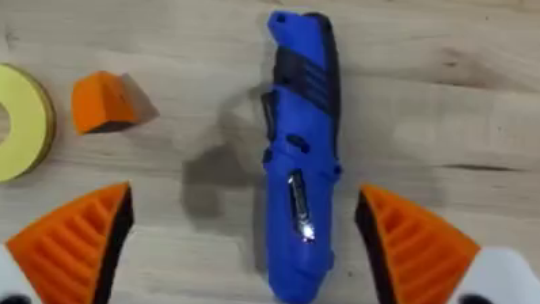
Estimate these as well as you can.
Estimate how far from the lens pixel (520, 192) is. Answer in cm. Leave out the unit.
39.3
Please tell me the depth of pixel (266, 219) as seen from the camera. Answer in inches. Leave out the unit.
14.0
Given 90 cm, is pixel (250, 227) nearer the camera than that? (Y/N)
Y
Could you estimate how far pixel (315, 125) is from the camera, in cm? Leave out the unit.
34.3
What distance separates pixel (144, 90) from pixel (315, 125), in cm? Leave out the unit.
13.3
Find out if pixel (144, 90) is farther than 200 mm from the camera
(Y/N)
Y
